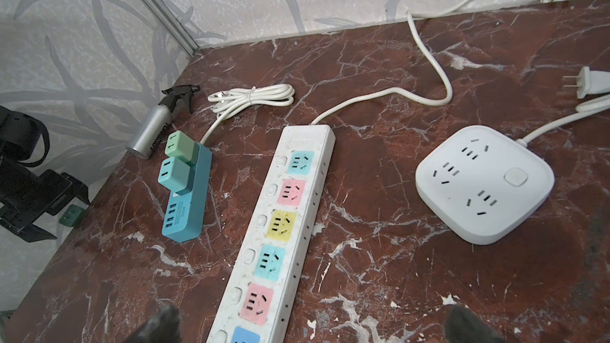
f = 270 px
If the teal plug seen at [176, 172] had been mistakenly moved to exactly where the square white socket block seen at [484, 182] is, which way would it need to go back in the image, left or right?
Left.
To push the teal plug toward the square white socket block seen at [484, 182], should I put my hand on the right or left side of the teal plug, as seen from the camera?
Left.
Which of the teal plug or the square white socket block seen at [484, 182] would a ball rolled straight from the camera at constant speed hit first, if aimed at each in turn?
The square white socket block.
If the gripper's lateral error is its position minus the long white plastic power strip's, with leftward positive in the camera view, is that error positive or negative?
Negative.
